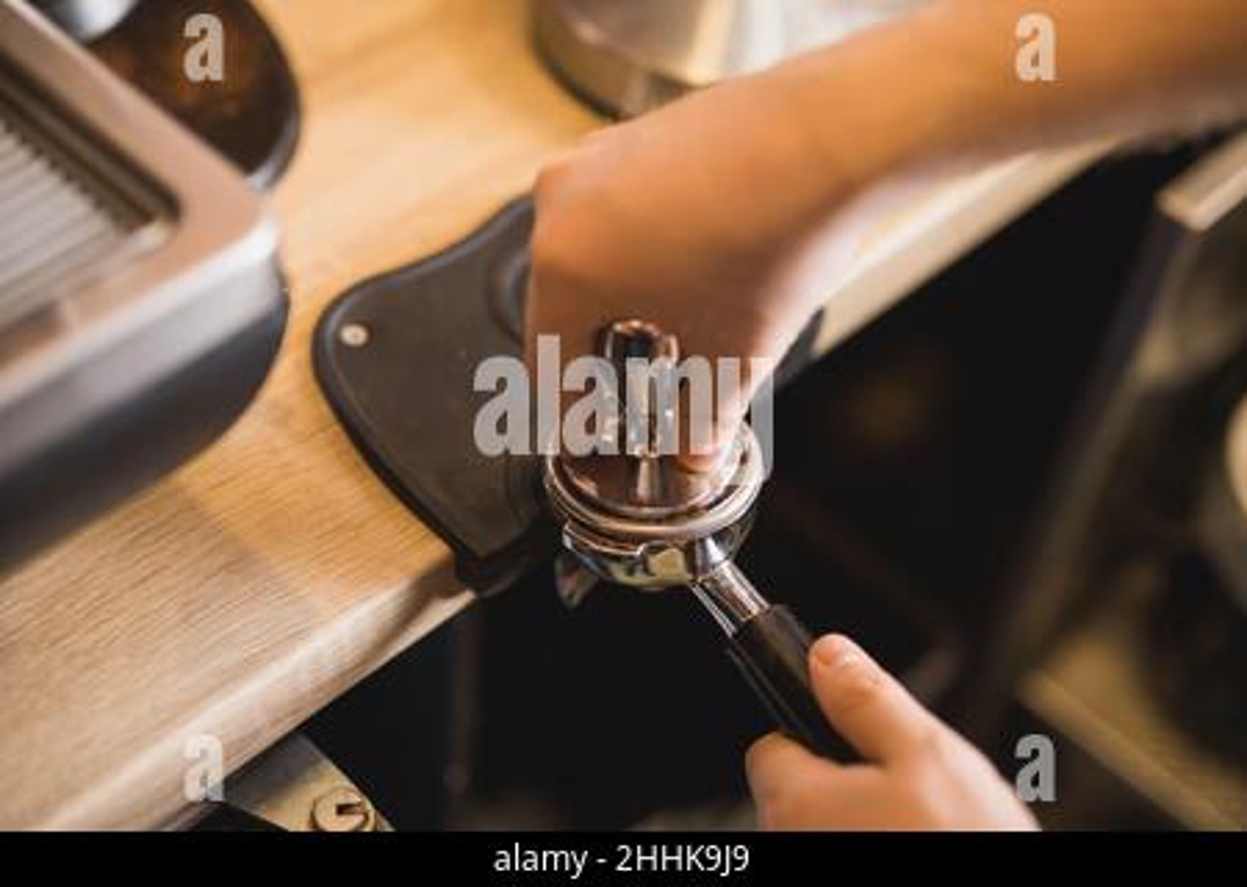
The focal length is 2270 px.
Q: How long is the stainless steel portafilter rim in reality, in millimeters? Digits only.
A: 69
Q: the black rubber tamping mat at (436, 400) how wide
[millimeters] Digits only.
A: 170
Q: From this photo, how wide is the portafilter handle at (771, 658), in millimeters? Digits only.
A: 25
